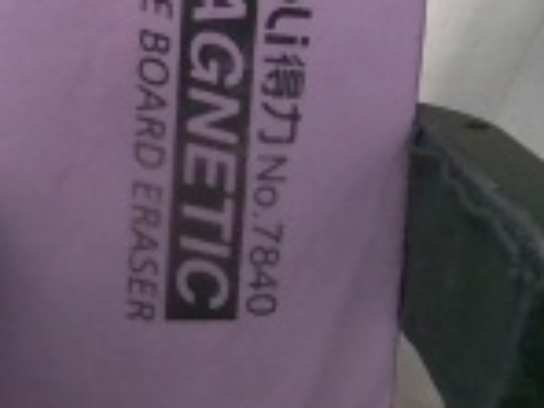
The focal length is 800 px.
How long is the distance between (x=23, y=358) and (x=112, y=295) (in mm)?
13

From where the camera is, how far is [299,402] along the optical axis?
0.342 feet

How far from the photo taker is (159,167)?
0.093m

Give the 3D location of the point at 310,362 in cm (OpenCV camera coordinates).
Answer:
(0.5, 2.0, 10.4)

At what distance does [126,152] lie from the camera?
0.091m

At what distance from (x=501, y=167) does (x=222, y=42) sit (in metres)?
0.034

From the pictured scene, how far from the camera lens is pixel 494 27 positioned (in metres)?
0.206

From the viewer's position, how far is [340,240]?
0.102m

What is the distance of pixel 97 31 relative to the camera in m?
0.086

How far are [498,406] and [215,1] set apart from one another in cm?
5.2

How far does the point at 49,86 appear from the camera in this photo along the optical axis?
86mm

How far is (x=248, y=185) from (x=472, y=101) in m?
0.112

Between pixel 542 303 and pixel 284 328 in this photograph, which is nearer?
pixel 542 303

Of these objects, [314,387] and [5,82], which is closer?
[5,82]

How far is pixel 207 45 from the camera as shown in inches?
3.58

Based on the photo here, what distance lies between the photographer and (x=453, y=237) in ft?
0.313

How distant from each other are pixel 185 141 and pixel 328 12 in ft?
0.073

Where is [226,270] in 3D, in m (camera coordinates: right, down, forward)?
(-0.006, 0.008, 0.098)

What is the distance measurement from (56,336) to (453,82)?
0.136 metres

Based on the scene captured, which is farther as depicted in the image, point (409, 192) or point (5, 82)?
point (409, 192)

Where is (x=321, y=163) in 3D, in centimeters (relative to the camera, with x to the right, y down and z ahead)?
(0.6, -0.5, 10.0)
